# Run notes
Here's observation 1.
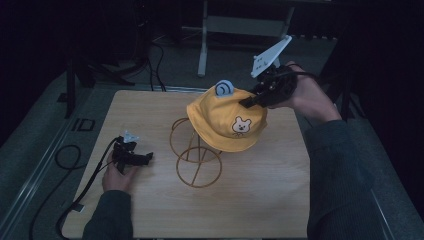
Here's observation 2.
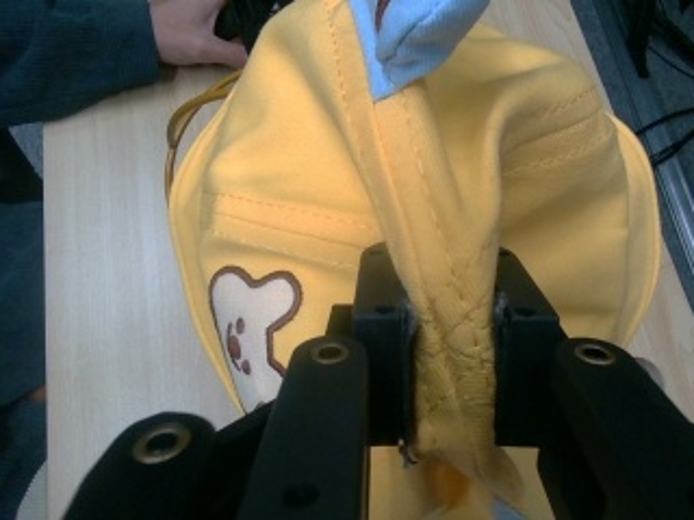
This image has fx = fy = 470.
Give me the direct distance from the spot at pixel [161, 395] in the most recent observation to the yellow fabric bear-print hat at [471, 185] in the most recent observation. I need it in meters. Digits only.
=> 0.379
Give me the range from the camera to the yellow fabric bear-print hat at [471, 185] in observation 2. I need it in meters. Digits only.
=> 0.091
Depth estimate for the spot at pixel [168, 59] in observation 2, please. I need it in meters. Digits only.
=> 0.463
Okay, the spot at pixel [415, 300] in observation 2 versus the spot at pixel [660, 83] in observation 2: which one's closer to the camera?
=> spot at pixel [415, 300] in observation 2
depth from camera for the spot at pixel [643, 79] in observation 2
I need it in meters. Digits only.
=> 1.300
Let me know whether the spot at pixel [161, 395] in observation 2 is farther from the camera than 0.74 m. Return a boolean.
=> False
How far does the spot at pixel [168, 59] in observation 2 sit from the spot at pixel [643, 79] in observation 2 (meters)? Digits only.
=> 1.374
